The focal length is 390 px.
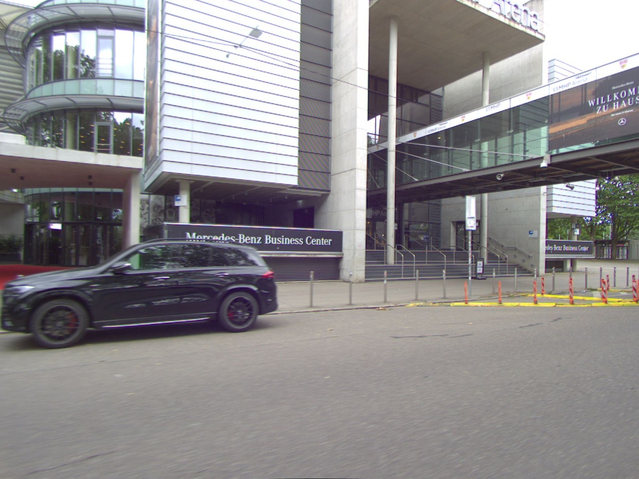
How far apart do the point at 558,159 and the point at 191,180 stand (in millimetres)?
15075

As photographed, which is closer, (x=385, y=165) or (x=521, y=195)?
(x=385, y=165)

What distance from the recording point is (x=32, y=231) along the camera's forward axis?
2216 cm

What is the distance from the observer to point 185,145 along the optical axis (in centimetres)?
1528

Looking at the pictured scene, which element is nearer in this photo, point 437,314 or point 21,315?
point 21,315

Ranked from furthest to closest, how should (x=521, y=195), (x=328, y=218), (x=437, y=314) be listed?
(x=521, y=195)
(x=328, y=218)
(x=437, y=314)

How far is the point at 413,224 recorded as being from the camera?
35.0 meters

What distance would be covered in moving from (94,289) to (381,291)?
10234 millimetres

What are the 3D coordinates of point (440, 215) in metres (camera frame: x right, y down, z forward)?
(9.94, -1.86, 32.20)

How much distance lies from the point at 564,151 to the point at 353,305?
10.1m

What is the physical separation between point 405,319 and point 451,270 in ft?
47.3

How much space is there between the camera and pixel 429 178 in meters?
20.8

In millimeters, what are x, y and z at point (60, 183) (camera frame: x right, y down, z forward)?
(-12770, -2643, 19355)

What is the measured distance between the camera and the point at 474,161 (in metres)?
19.0

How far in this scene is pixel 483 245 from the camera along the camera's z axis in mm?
25356

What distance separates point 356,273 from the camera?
18192 millimetres

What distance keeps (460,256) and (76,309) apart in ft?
75.0

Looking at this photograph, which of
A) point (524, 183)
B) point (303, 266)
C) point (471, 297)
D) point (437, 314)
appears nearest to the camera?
point (437, 314)

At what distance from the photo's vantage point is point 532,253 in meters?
25.5

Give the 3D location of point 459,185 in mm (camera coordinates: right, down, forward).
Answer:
(8394, -3120, 23539)

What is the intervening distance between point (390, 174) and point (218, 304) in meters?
15.6

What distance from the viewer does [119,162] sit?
46.3 feet

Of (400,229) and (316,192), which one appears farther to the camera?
(400,229)
